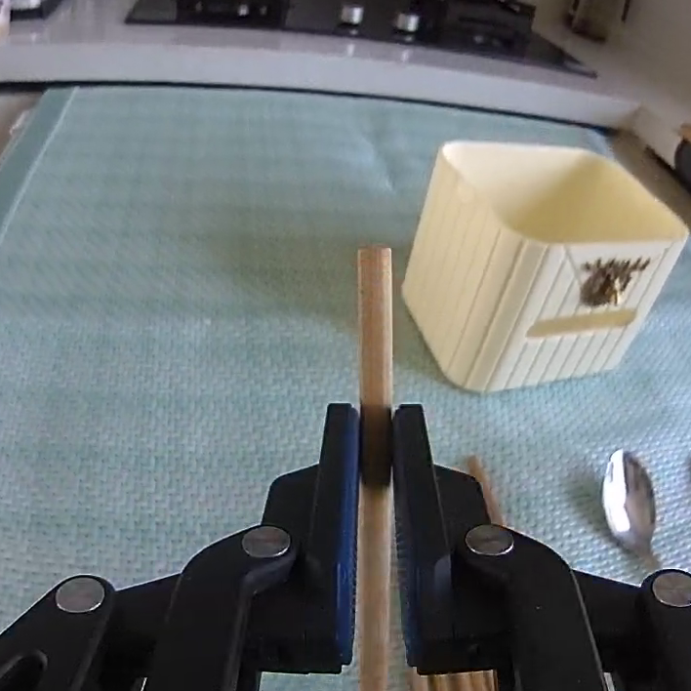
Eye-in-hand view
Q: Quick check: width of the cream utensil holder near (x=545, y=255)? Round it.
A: 18 cm
